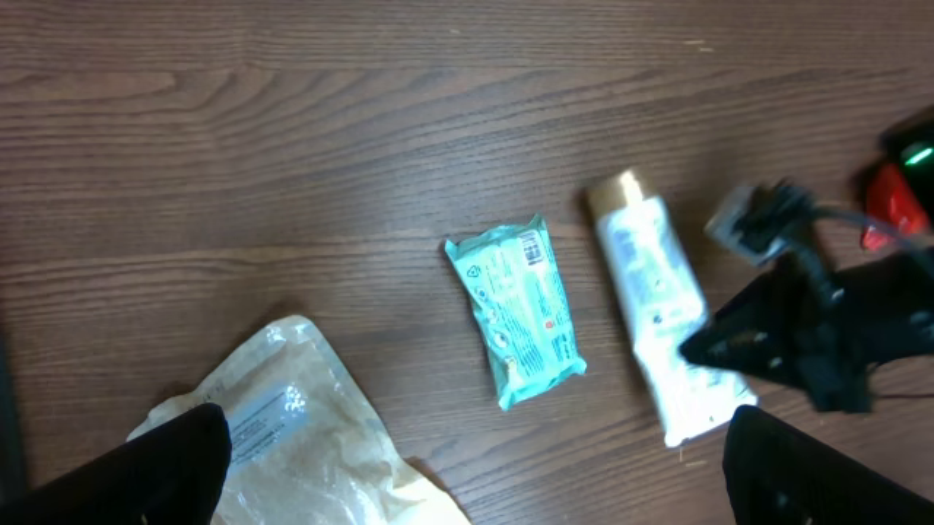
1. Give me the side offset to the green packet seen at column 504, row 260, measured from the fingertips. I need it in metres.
Right by 0.025 metres
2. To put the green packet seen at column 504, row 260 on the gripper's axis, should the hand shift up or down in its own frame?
Down
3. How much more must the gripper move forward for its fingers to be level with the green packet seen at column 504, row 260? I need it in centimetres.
24.0 centimetres
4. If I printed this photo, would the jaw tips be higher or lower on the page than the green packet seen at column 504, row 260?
Lower
